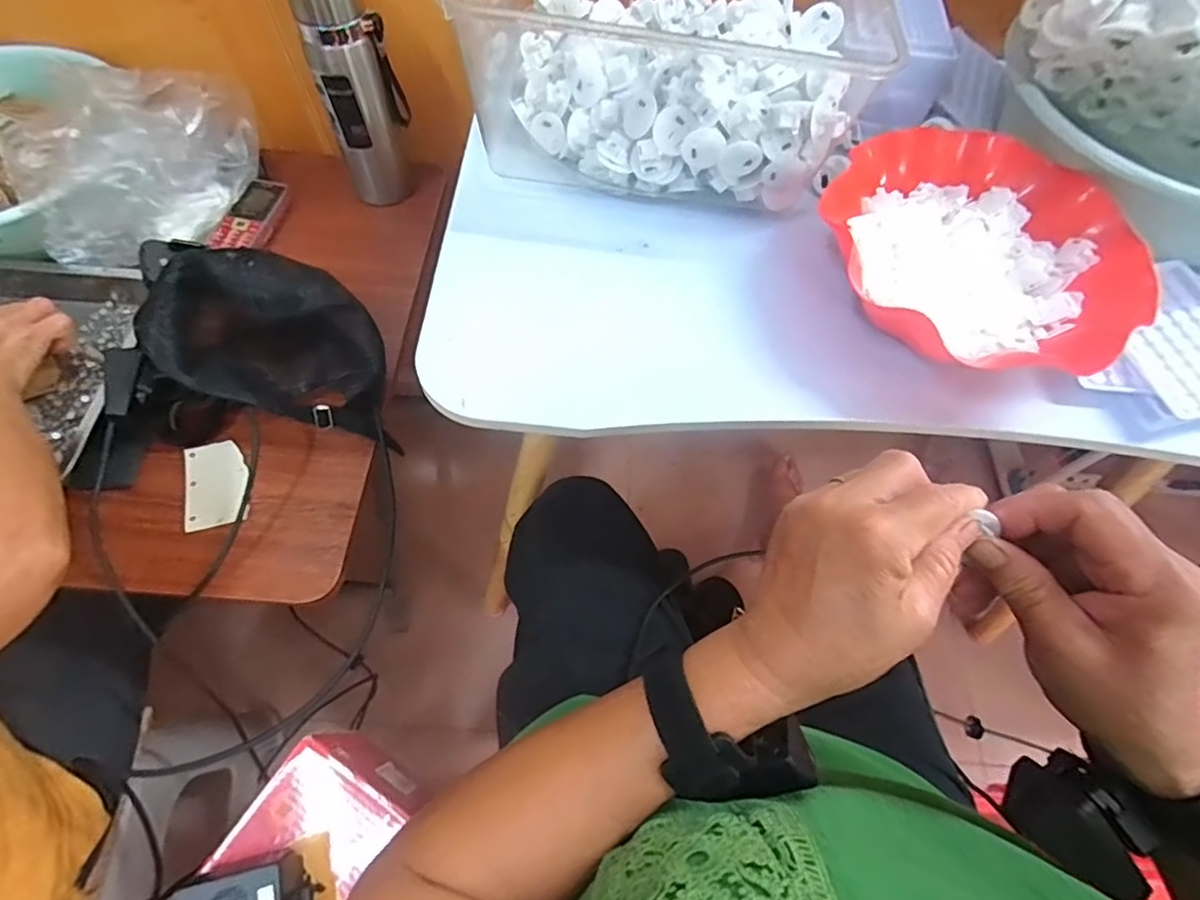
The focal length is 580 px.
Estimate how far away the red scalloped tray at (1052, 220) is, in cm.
43.3
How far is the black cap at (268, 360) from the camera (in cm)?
52.3
